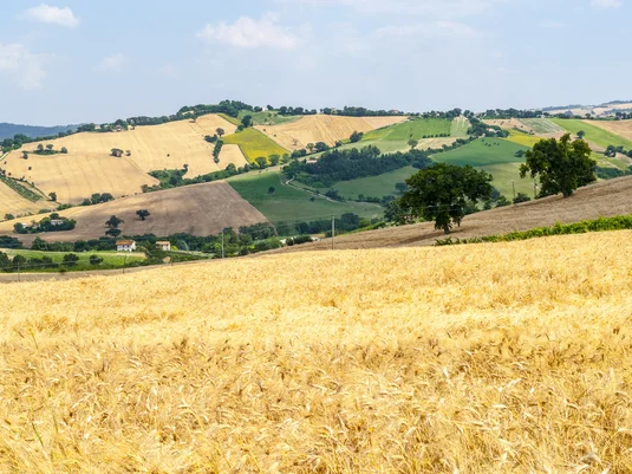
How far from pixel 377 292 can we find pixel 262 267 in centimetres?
1654

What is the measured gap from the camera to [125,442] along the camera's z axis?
607 centimetres

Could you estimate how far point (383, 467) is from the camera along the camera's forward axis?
5310 millimetres

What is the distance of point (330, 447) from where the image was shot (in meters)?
5.66

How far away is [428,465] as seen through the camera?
5.42 m

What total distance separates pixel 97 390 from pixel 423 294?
355 inches

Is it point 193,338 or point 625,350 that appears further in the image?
point 193,338

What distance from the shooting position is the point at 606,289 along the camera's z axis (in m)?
14.8

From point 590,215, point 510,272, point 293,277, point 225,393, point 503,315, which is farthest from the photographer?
point 590,215

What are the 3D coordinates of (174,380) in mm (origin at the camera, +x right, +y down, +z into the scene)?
(-1852, 1869, 8709)

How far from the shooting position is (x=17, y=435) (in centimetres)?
630

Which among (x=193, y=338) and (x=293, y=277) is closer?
(x=193, y=338)

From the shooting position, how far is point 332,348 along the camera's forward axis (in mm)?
9487

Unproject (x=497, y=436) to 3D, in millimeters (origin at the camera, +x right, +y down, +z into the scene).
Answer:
(1486, 1632, 5472)

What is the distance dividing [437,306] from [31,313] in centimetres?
1275

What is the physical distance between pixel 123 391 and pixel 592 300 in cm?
896

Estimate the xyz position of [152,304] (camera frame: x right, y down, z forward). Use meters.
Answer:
(-4.92, 2.03, 20.11)

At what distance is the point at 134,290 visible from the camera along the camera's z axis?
27.1m

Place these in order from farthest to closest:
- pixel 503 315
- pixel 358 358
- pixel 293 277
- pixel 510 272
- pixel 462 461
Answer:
pixel 293 277, pixel 510 272, pixel 503 315, pixel 358 358, pixel 462 461

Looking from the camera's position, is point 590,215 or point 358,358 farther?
point 590,215

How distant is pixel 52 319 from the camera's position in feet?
57.6

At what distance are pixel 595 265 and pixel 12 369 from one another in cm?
1494

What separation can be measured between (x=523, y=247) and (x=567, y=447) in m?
24.1
